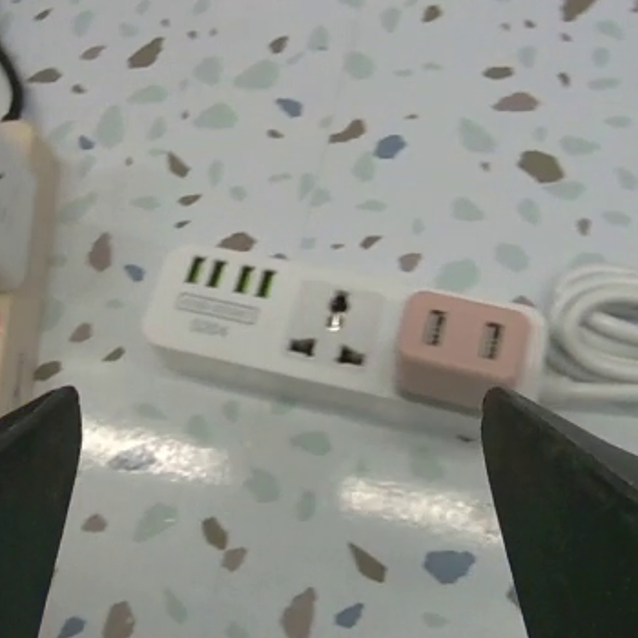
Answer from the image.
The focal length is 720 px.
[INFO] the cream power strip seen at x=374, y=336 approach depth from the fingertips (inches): 4
